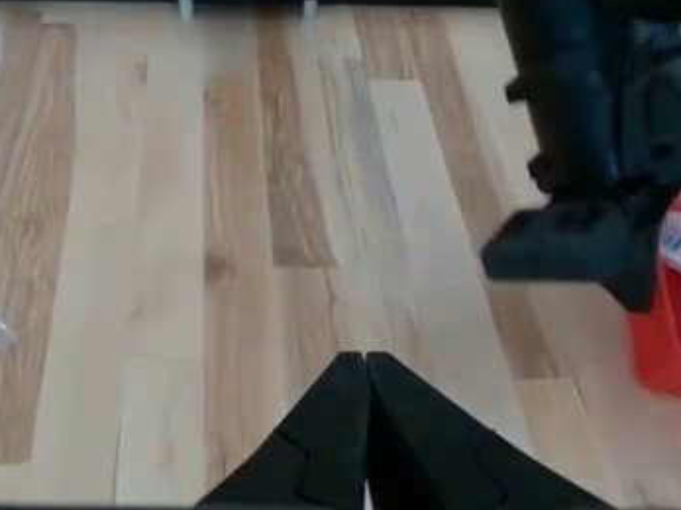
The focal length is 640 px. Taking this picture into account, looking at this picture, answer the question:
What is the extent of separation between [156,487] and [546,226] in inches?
8.83

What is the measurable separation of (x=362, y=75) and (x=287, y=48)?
6.8cm

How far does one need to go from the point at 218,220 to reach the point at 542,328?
0.217m

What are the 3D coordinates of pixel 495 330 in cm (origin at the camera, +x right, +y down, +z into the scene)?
(9.4, 4.6, 39.4)

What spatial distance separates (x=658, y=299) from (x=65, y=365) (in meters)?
0.342

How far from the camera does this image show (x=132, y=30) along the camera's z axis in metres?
0.525

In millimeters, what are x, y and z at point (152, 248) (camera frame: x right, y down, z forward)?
(-120, -4, 397)

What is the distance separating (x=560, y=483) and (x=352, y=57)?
1.678 ft

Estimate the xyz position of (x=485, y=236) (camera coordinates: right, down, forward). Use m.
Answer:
(0.098, -0.012, 0.440)

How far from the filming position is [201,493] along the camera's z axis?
0.312 m

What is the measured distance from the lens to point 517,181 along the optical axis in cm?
47.5

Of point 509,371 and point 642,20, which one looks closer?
point 642,20

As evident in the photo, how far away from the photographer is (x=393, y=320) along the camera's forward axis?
0.389 metres

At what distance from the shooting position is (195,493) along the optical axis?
312mm

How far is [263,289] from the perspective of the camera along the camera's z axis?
1.280 ft

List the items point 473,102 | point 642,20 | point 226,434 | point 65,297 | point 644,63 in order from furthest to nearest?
point 473,102 → point 65,297 → point 226,434 → point 644,63 → point 642,20

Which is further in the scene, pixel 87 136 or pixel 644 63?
pixel 87 136

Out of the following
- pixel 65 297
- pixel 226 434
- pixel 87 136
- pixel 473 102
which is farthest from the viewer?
pixel 473 102

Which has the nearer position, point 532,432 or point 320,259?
point 532,432

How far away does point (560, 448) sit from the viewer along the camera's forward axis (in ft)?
1.159

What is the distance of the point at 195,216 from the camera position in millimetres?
417

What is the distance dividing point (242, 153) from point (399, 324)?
0.560ft

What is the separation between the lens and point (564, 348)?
392 mm
